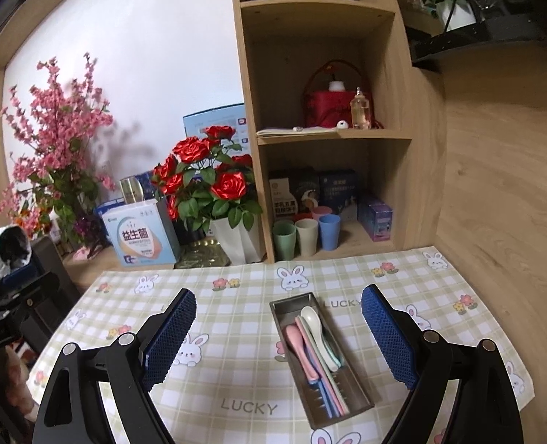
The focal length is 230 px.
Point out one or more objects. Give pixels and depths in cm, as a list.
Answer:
- mat (240, 359): 37.6 cm

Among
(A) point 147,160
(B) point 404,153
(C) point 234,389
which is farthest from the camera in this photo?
(A) point 147,160

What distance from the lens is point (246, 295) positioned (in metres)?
0.55

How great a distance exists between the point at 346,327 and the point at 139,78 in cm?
118.9

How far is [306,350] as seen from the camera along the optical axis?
368mm

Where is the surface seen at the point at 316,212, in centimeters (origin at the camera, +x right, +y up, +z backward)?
(14.3, 3.2, -76.4)

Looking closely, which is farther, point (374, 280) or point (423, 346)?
point (374, 280)

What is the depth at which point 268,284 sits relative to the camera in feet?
1.90

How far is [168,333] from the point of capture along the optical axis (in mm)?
79

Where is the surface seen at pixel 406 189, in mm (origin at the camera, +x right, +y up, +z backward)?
(388, 100, -584)

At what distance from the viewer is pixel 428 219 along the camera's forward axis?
0.59m

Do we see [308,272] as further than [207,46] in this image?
No

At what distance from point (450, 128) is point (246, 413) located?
0.81 meters

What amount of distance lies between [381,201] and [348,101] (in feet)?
1.22

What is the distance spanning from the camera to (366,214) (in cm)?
79.3

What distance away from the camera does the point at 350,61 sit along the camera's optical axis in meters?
0.69

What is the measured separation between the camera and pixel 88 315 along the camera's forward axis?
48.6 cm

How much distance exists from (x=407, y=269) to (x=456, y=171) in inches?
12.40
